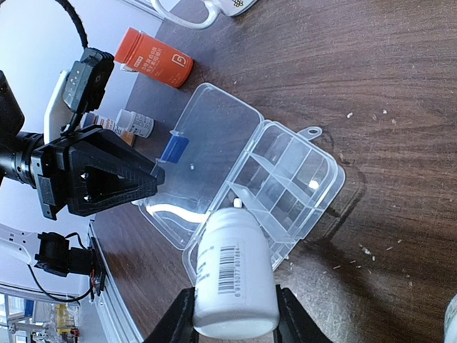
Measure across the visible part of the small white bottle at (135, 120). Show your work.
True size ≈ 3.3 cm
Opposite edges: (131, 132), (138, 112)
Size in the image = √((138 - 131)² + (132 - 112)²) = 21 px
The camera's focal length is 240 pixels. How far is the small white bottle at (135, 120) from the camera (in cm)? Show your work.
Depth = focal length × true size / size in the image = 240 × 3.3 / 21 = 37.7 cm
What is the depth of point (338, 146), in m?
0.127
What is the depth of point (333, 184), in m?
0.122
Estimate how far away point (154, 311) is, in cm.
23.4
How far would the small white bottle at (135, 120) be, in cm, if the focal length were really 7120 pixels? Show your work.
Depth = focal length × true size / size in the image = 7120 × 3.3 / 21 = 1118.9 cm
